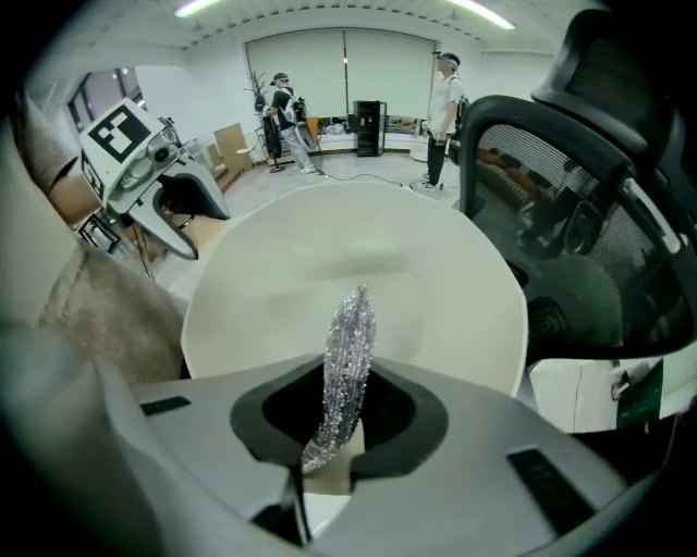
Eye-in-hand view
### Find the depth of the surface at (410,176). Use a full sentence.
The range from the camera to the surface at (410,176) is 2.208 metres.

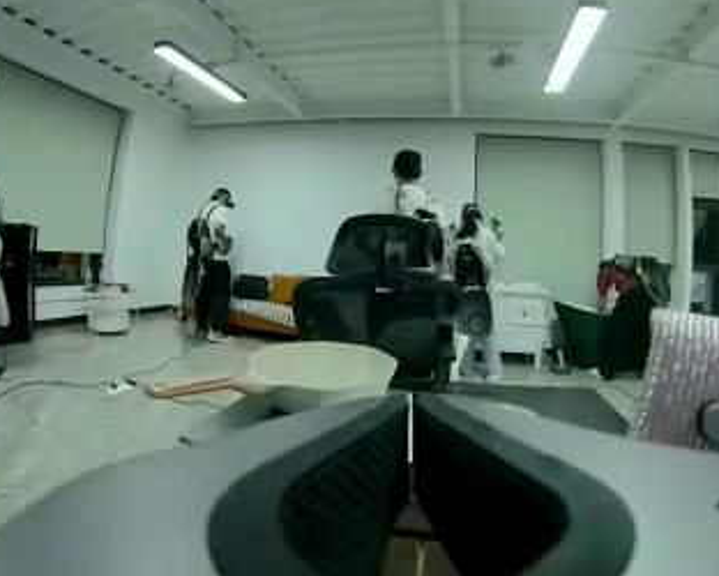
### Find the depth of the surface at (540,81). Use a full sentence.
The range from the camera to the surface at (540,81) is 2.755 metres.

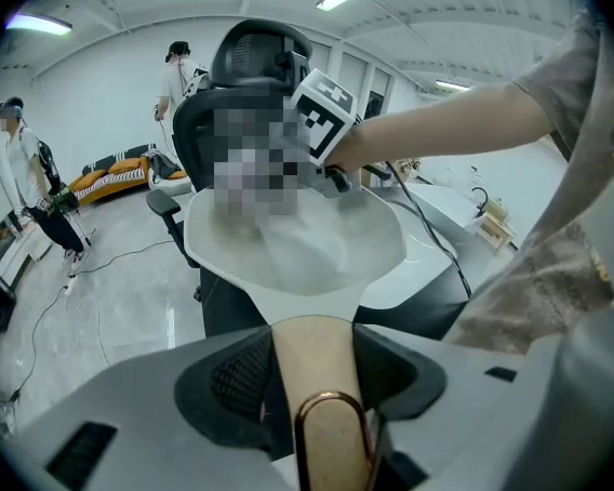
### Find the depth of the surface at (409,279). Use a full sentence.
The range from the camera to the surface at (409,279) is 0.264 metres.

